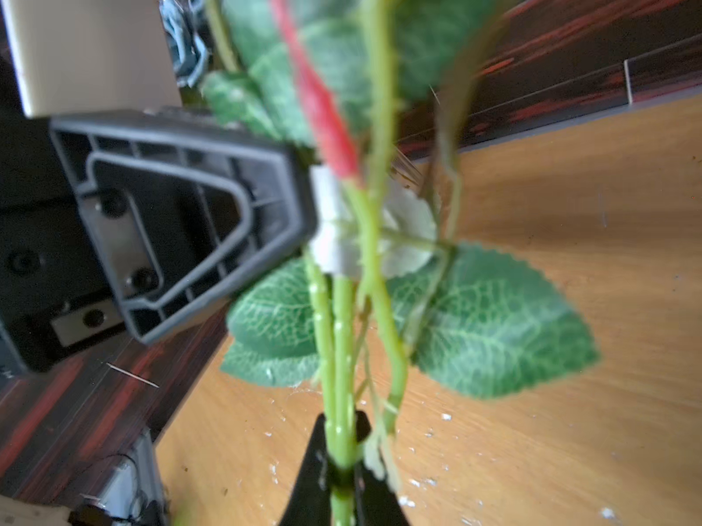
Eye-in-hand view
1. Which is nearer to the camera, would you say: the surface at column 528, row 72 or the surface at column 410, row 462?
The surface at column 410, row 462
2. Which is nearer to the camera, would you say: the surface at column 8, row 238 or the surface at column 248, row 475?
The surface at column 8, row 238
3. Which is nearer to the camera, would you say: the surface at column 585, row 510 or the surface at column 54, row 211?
The surface at column 54, row 211
